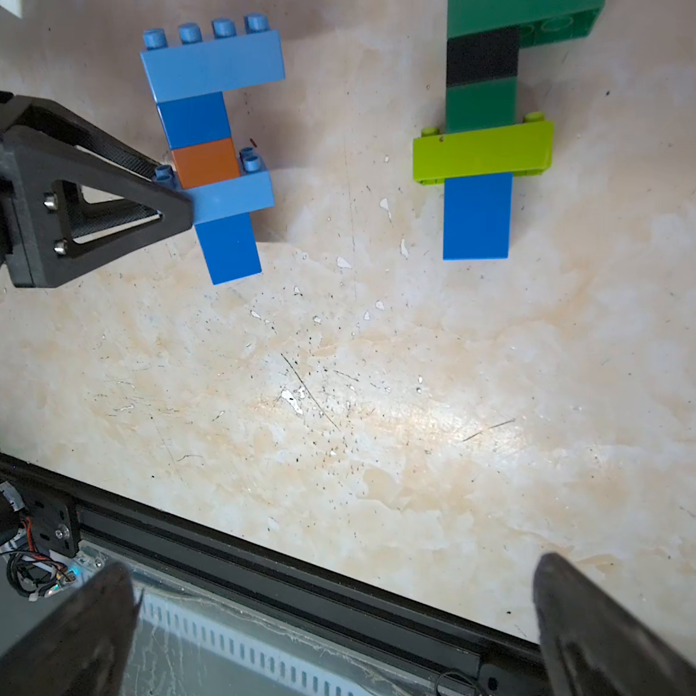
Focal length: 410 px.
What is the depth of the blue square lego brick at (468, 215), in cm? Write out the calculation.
Real size: about 3.1 cm
Edge pixels: (444, 215), (510, 216)
Apparent size = sqrt((510 - 444)^2 + (216 - 215)^2) = 66 px
Distance = focal length * real size / apparent size = 410 * 3.1 / 66 = 19.3 cm
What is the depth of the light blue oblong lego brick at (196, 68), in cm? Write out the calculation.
Real size: about 6.5 cm
Edge pixels: (147, 77), (282, 55)
Apparent size = sqrt((282 - 147)^2 + (77 - 55)^2) = 137 px
Distance = focal length * real size / apparent size = 410 * 6.5 / 137 = 19.5 cm
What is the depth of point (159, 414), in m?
0.362
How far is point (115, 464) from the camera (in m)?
0.400
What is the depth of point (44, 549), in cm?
47.0
